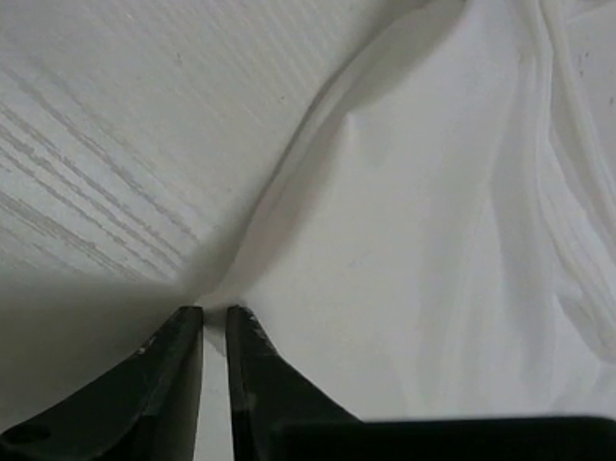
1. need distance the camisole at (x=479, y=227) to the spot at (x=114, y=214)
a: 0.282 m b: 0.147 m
b: 0.147 m
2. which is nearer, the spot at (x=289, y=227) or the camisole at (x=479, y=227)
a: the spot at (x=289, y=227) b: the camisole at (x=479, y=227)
a: the spot at (x=289, y=227)
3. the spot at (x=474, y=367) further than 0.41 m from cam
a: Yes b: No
b: No
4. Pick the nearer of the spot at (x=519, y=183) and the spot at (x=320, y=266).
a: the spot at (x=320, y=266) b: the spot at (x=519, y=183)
a: the spot at (x=320, y=266)
